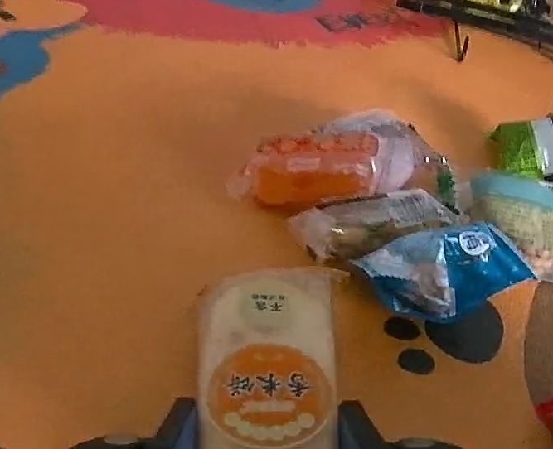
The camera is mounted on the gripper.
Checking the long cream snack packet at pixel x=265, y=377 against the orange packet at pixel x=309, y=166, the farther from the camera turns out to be the orange packet.
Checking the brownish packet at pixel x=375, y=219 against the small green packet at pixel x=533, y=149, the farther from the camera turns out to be the small green packet.
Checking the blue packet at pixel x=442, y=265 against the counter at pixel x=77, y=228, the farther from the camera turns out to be the counter.
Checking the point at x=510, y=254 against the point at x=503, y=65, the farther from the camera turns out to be the point at x=503, y=65.
